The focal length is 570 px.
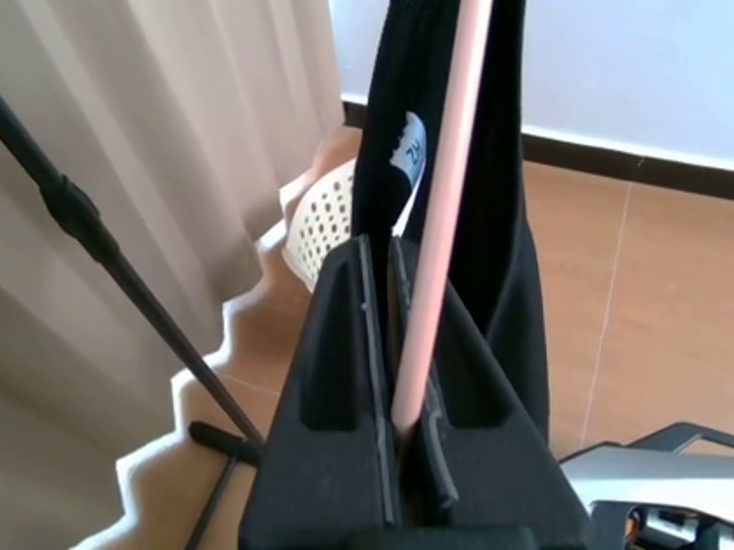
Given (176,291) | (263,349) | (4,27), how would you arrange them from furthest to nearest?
(263,349)
(176,291)
(4,27)

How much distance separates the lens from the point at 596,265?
1.321 m

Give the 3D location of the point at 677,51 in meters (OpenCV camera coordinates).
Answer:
(0.632, -0.456, 1.181)

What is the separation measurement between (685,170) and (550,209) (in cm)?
30.6

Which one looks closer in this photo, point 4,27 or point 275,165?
point 4,27

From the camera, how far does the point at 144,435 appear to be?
1073 mm

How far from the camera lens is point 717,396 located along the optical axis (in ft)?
3.626

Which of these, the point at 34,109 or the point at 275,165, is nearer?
the point at 34,109

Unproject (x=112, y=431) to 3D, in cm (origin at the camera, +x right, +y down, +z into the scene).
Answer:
(-45.7, 28.2, 98.2)

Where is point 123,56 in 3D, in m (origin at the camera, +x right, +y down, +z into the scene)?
(-0.340, -0.304, 0.768)

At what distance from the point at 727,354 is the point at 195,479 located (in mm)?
1102

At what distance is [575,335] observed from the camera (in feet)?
4.030

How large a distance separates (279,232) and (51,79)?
0.696 meters

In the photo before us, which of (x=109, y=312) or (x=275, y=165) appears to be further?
(x=275, y=165)

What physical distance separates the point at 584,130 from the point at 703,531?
0.947m

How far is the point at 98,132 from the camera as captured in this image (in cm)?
77.1

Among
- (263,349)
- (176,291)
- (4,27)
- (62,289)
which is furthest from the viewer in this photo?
(263,349)

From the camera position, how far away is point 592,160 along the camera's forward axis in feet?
4.705

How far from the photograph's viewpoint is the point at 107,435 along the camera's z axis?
3.202ft

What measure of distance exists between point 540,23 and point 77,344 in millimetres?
1139

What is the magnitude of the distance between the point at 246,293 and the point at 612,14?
0.970 metres

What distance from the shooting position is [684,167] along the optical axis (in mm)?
1339

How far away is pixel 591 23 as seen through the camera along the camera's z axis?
1.215m
